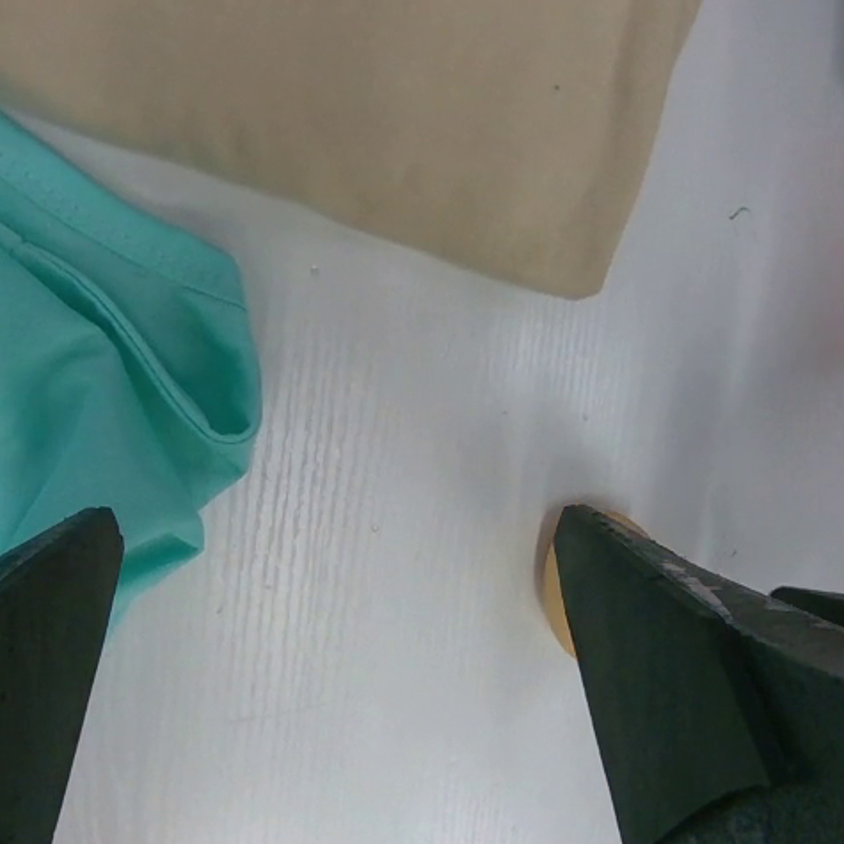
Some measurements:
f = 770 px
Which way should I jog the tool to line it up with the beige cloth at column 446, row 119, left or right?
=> For the beige cloth at column 446, row 119, it's right.
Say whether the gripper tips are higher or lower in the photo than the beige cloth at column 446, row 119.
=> In the photo, the gripper tips appear lower than the beige cloth at column 446, row 119.
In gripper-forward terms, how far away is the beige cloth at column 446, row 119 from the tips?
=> 129 mm forward.
